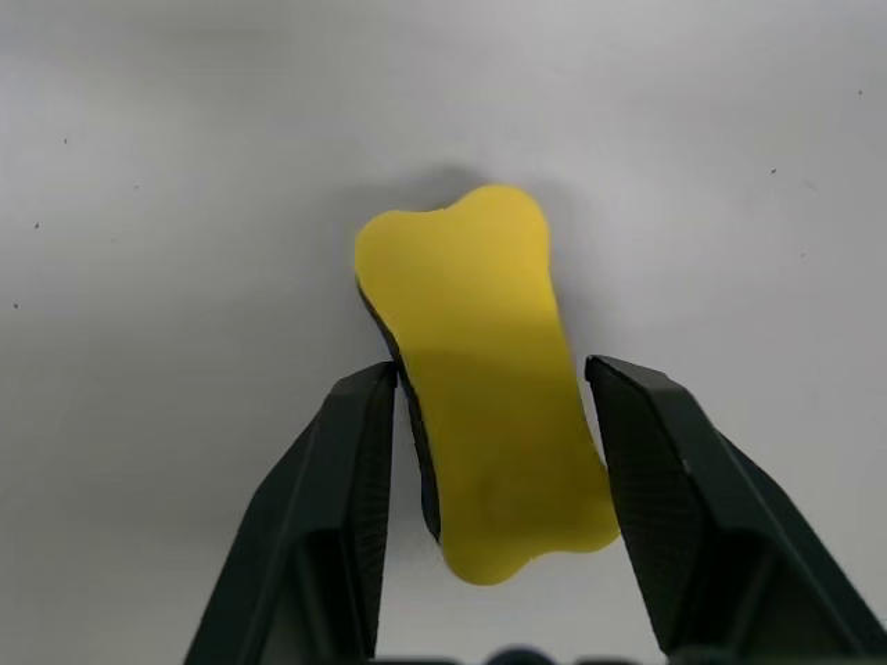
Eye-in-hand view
To fit around the yellow eraser seen at (453, 280), the fingers should spread 0.030 m.
Measured along its longest side, the yellow eraser seen at (453, 280) is about 0.064 m.
The camera's distance to the yellow eraser seen at (453, 280) comes out to 0.100 m.
